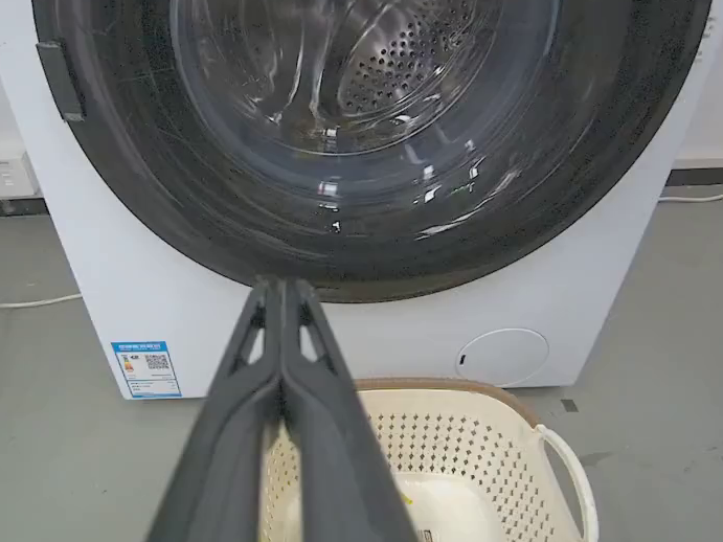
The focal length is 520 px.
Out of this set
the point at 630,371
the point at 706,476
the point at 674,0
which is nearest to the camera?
the point at 674,0

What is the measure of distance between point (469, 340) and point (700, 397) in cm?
36.4

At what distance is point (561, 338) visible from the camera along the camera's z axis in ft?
2.148

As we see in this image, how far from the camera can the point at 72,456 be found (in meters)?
0.629

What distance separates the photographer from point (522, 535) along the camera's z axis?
53.5cm

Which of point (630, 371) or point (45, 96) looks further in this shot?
point (630, 371)

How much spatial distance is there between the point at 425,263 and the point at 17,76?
39.8cm

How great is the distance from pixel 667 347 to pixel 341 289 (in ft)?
1.898

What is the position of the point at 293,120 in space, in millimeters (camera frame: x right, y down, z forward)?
(-68, -146, 492)

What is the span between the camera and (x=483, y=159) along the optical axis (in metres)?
0.479

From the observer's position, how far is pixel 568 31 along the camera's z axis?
414mm

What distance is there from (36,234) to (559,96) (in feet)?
3.463

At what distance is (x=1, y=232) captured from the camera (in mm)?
1035

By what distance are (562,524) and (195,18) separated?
21.16 inches

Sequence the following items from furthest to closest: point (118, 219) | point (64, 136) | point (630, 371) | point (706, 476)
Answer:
point (630, 371)
point (706, 476)
point (118, 219)
point (64, 136)

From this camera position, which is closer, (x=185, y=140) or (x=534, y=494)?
(x=185, y=140)

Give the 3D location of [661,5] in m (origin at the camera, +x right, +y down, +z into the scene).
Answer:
(0.212, -0.188, 0.380)

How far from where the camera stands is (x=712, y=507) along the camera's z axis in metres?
0.628

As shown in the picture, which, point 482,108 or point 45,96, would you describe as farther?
point 482,108

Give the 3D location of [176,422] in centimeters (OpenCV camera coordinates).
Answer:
(-25.4, 20.8, 67.4)

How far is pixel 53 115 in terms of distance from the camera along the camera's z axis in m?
0.414

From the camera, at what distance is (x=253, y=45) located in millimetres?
440

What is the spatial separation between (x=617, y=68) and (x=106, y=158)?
41.8cm
